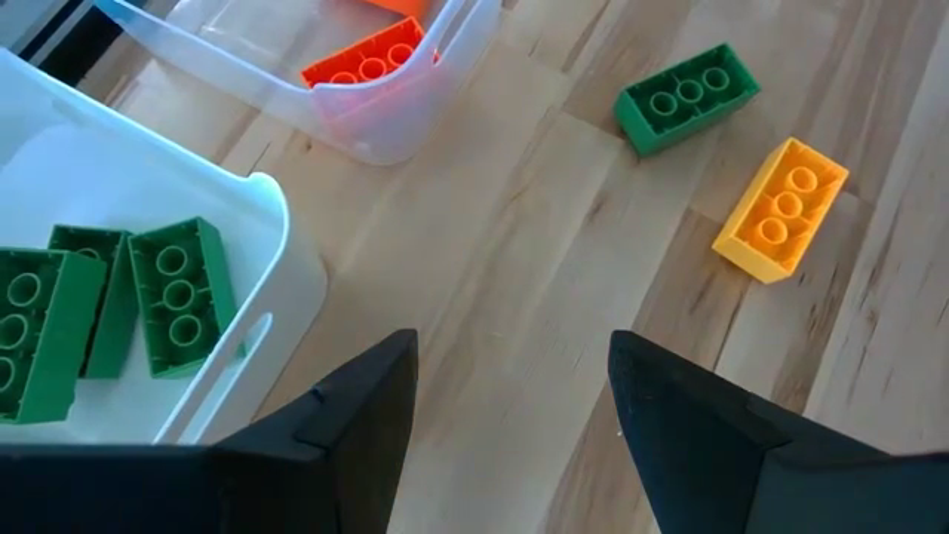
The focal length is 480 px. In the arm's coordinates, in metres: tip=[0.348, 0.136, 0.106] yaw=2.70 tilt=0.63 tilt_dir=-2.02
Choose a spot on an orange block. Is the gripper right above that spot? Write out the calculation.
Orange block: at (776, 220)
Where the gripper would land: (499, 384)
Error right in the picture ≈ 0.129 m
Error up in the picture ≈ 0.073 m
Picture right, in the arm's axes = (cos(yaw), sin(yaw)) = (cos(2.70), sin(2.70)) = (-0.904, 0.427)
Picture up, in the arm's axes = (-sin(yaw), cos(yaw)) = (-0.427, -0.904)
Move = error right · picture right + error up · picture up = 0.129 · (-0.904, 0.427) + 0.073 · (-0.427, -0.904) = (-0.148, -0.011) m
Goal = tip + move = (0.348, 0.136) + (-0.148, -0.011) = (0.200, 0.125) m
Length of the move = √((-0.148)² + (-0.011)²) = 0.148 m
Lined up (within 0.02 m)? 0.148 ≥ 0.02, so no
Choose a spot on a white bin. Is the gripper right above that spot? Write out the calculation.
White bin: at (94, 172)
Where the gripper would land: (499, 384)
Error right in the picture ≈ -0.207 m
Error up in the picture ≈ 0.105 m
Picture right, in the arm's axes = (cos(yaw), sin(yaw)) = (cos(2.70), sin(2.70)) = (-0.904, 0.427)
Picture up, in the arm's axes = (-sin(yaw), cos(yaw)) = (-0.427, -0.904)
Move = error right · picture right + error up · picture up = -0.207 · (-0.904, 0.427) + 0.105 · (-0.427, -0.904) = (0.142, -0.183) m
Goal = tip + move = (0.348, 0.136) + (0.142, -0.183) = (0.490, -0.047) m
Length of the move = √(0.142² + (-0.183)²) = 0.232 m
Lined up (within 0.02 m)? 0.232 ≥ 0.02, so no
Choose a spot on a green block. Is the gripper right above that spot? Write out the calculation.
Green block: at (679, 101)
Where the gripper would land: (499, 384)
Error right in the picture ≈ 0.092 m
Error up in the picture ≈ 0.136 m
Picture right, in the arm's axes = (cos(yaw), sin(yaw)) = (cos(2.70), sin(2.70)) = (-0.904, 0.427)
Picture up, in the arm's axes = (-sin(yaw), cos(yaw)) = (-0.427, -0.904)
Move = error right · picture right + error up · picture up = 0.092 · (-0.904, 0.427) + 0.136 · (-0.427, -0.904) = (-0.141, -0.084) m
Goal = tip + move = (0.348, 0.136) + (-0.141, -0.084) = (0.207, 0.052) m
Length of the move = √((-0.141)² + (-0.084)²) = 0.164 m
Lined up (within 0.02 m)? 0.164 ≥ 0.02, so no
